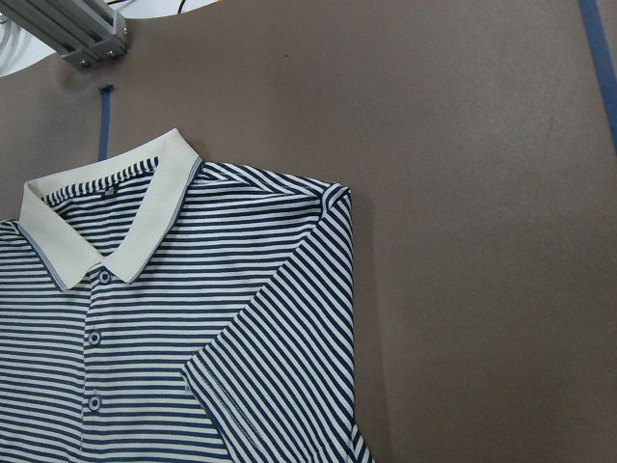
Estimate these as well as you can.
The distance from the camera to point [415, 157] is 31 centimetres.
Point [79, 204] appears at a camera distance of 40 centimetres.
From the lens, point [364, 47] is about 35 centimetres away.
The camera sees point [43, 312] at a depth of 39 centimetres.
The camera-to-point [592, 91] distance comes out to 28 centimetres.
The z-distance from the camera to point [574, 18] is 30 centimetres.
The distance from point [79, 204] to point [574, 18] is 41 centimetres.
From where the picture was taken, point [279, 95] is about 36 centimetres away.
